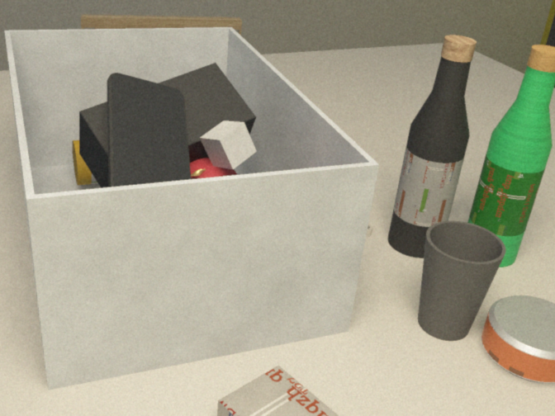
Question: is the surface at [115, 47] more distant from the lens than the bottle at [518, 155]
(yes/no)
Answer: Yes.

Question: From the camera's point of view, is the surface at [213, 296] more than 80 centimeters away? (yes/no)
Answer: No.

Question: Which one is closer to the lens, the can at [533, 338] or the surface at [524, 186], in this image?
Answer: The can at [533, 338].

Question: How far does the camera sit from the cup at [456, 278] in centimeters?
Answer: 57.0 centimeters.

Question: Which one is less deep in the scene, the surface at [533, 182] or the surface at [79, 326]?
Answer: The surface at [79, 326].

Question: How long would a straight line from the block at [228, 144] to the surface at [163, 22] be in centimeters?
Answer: 126.4 centimeters.

